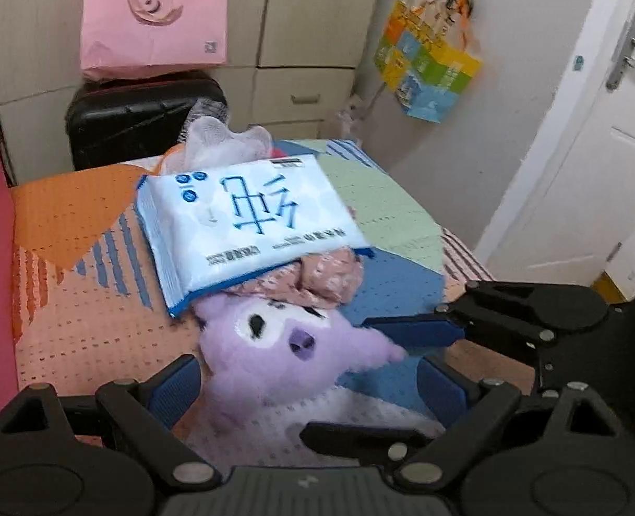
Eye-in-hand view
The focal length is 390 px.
Q1. When you look at this picture and think about how far things are from the camera, which would you say is nearer, the blue-and-white tissue pack seen at (243,224) or the spot at pixel (525,206)?
A1. blue-and-white tissue pack seen at (243,224)

Q2. Which of the purple plush toy seen at (280,355) and the floral pink cloth seen at (327,276) is at the front, depth-wise?
A2. purple plush toy

Q3. How far apart are the blue-and-white tissue pack seen at (243,224) and the floral pink cloth seen at (327,276) in real space, point to point? Report lengths in inches.
A3. 2.0

Q4. What's the distance to the patchwork-covered table seen at (92,308) from the camera position? Report lengths in inches.
A4. 7.9

Q5. Can you tell how far the white door seen at (614,130) is from the camera? Report lengths in inches.
A5. 28.2

Q6. is the black suitcase seen at (134,120) closer than 60 inches to the camera
Return a boolean.
A6. True

